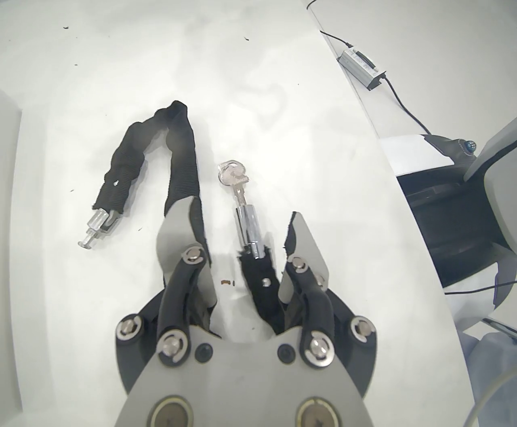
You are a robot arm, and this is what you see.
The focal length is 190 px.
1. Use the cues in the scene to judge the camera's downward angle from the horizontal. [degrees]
71
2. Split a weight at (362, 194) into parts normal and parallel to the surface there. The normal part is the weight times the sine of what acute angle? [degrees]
90
